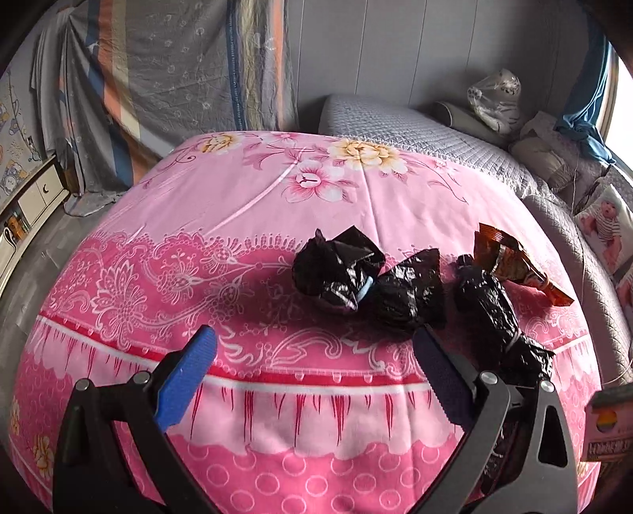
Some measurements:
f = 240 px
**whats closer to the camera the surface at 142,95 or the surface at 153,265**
The surface at 153,265.

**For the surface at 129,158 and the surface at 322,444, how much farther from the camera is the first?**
39.2 inches.

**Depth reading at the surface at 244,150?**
13.9 inches.

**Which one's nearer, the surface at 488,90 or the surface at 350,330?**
The surface at 350,330.

